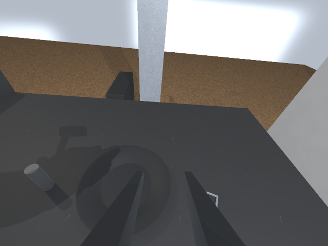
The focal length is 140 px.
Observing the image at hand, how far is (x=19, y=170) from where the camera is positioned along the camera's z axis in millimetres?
309

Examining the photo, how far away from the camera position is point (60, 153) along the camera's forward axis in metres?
0.351

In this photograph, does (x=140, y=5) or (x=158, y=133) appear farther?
(x=140, y=5)

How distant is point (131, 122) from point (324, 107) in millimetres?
664

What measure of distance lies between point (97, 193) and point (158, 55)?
3.399 feet

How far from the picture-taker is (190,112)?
0.537 m

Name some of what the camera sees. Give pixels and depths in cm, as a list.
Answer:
- cylinder (39, 177): 25.5 cm

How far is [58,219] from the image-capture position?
250 millimetres

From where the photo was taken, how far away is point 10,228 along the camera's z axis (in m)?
0.235

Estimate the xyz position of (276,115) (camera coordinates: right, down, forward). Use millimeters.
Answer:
(1609, -106, 1978)

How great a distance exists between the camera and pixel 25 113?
17.67 inches

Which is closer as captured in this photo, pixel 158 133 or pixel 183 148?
pixel 183 148

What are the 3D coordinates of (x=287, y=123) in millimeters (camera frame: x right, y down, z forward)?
(539, 1, 605)

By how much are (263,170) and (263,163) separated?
23 mm

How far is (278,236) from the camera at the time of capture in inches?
10.24

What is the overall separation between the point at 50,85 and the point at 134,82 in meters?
1.216

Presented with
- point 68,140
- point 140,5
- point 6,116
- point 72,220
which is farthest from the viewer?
point 140,5

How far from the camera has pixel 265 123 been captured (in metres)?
1.814
